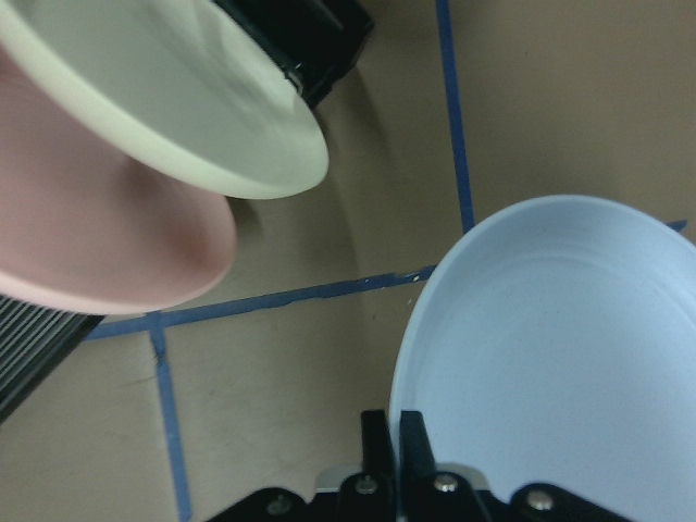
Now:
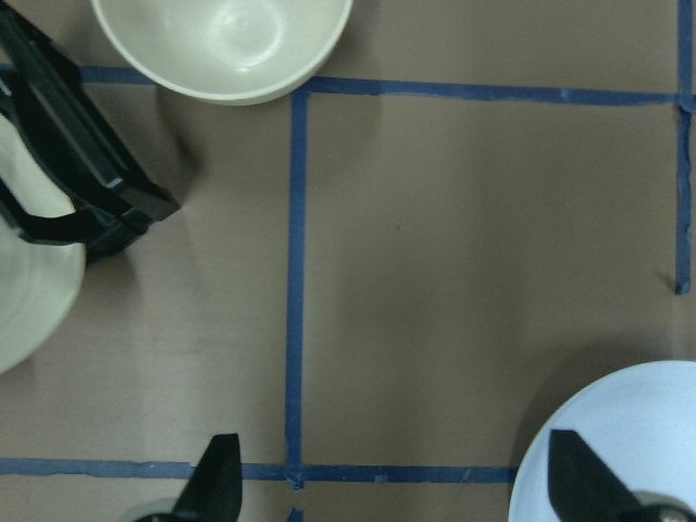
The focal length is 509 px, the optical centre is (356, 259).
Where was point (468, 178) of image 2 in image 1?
out of view
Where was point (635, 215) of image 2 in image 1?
out of view
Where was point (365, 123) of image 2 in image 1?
out of view
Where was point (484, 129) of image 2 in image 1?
out of view
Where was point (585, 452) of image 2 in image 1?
on the gripper
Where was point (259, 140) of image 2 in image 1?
out of view
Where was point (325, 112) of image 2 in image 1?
out of view
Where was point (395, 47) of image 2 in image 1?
out of view
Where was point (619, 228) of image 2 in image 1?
out of view
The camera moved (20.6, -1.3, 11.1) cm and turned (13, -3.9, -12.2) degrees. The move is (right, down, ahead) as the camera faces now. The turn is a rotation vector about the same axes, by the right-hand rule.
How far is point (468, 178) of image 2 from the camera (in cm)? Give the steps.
Match in image 1: out of view, so can't triangulate
Depth by eye ≈ 32.2 cm
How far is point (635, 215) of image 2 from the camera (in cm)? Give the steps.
Match in image 1: out of view, so can't triangulate
Depth by eye ≈ 32.7 cm
